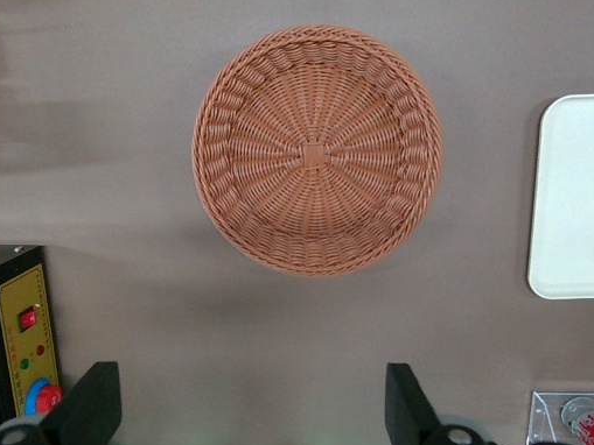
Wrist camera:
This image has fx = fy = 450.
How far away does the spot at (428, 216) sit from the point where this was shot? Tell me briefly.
From the lens, the spot at (428, 216) is about 0.598 m away.
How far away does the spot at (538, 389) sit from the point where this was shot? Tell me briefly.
From the lens, the spot at (538, 389) is about 0.649 m away.
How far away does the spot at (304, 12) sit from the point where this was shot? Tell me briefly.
From the lens, the spot at (304, 12) is about 0.547 m away.
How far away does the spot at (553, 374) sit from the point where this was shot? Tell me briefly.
From the lens, the spot at (553, 374) is about 0.643 m away.
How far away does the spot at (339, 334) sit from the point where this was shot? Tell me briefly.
From the lens, the spot at (339, 334) is about 0.642 m away.
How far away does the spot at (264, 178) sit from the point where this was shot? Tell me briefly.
From the lens, the spot at (264, 178) is about 0.582 m away.
